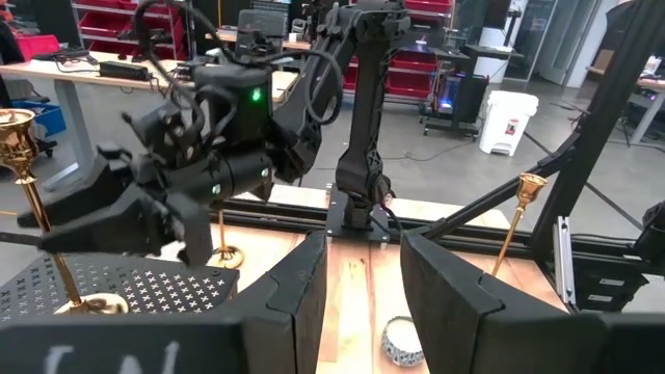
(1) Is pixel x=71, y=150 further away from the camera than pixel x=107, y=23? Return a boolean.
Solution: false
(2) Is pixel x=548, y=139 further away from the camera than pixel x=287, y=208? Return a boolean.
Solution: true
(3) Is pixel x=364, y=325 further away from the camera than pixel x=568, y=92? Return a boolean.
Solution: false
